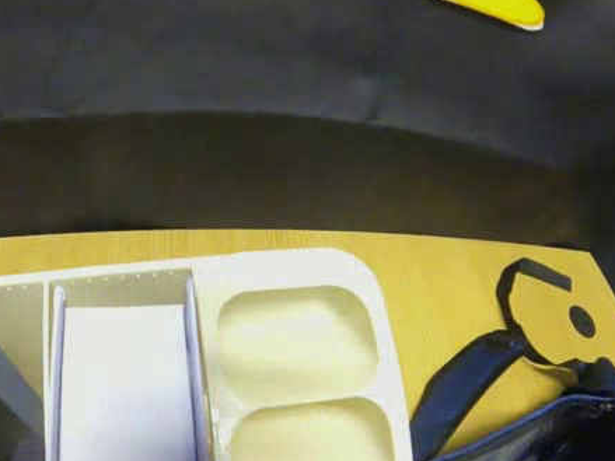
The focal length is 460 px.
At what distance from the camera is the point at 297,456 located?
7.73 inches

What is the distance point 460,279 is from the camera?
554 mm

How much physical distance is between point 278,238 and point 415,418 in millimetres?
270

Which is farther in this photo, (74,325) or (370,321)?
(370,321)

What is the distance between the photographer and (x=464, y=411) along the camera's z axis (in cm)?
35.2

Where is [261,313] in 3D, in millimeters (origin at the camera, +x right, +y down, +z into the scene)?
(-25, 51, 238)

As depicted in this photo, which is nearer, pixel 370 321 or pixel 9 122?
pixel 370 321

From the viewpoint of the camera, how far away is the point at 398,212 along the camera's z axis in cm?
54.4

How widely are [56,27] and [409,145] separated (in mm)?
352

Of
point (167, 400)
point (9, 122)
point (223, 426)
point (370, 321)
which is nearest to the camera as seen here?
point (167, 400)

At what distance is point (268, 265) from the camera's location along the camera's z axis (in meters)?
0.243

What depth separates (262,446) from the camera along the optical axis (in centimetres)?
19.4

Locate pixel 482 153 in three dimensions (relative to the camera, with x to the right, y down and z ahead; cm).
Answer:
(20.8, -10.8, 47.7)

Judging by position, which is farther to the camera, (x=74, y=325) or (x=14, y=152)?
(x=14, y=152)

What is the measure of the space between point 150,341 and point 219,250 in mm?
393

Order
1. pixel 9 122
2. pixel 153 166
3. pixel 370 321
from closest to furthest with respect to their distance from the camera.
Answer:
pixel 370 321 < pixel 9 122 < pixel 153 166

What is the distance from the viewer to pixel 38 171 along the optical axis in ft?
1.291

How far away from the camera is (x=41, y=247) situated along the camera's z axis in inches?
17.67

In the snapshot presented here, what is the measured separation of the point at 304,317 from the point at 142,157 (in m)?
0.269

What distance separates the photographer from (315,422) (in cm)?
21.3

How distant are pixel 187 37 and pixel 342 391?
32.9 cm

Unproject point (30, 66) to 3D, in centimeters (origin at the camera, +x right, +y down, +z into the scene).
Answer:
(-21.9, -18.4, 31.9)

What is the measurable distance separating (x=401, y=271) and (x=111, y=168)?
352 mm
